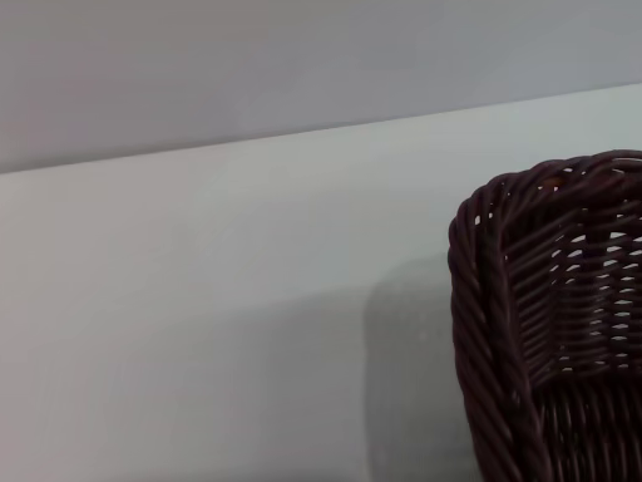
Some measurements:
Point to a white table.
=> [174, 363]
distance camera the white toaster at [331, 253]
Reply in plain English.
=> I can't spot any white toaster.
If I drew a straight line from pixel [524, 118] to pixel [161, 195], how long would it be? Reply in plain English.
=> Looks like 21.3 cm.
Which has the larger distance to the camera, pixel [509, 134] or pixel [39, 273]? Reply in plain English.
=> My answer is pixel [509, 134].
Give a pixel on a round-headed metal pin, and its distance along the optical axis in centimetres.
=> I can't tell, because I don't see any round-headed metal pin.
